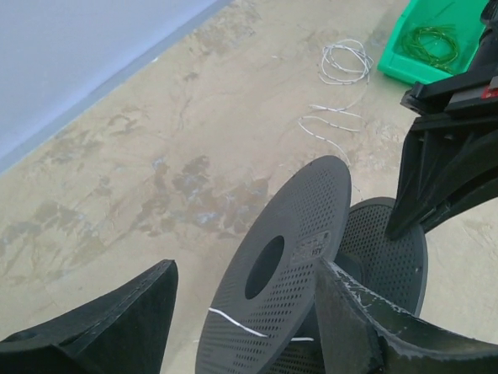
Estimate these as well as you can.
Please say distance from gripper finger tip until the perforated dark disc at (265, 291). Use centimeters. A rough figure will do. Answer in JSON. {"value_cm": 9}
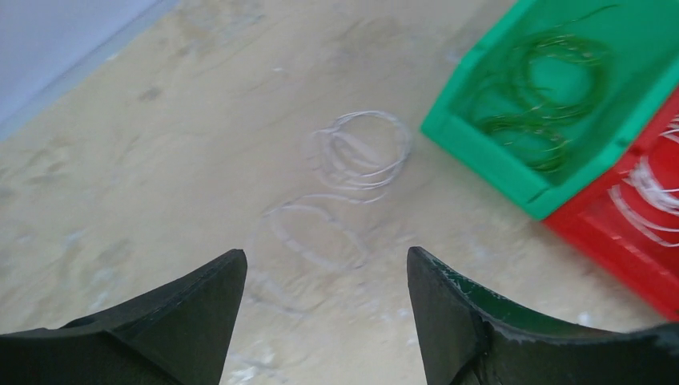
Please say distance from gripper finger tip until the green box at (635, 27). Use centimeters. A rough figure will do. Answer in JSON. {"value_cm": 31}
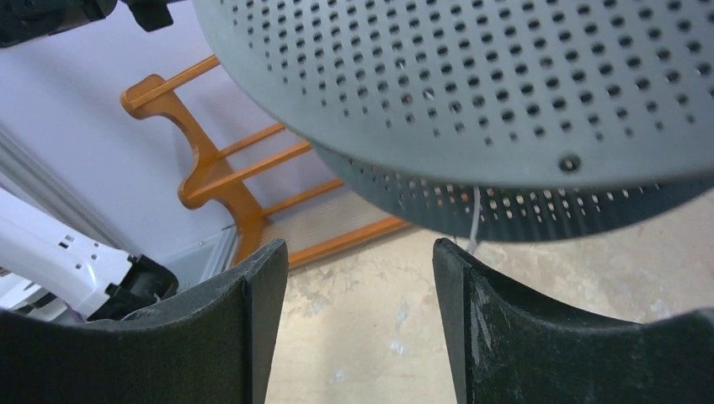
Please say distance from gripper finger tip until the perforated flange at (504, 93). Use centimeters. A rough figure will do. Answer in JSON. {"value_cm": 9}
